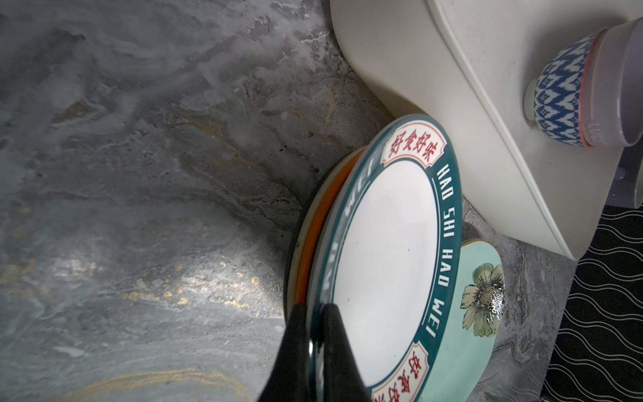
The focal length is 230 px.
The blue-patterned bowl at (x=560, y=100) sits 0.239 m from the camera.
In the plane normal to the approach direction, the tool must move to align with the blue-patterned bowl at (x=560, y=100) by 0.263 m right and 0.059 m up.
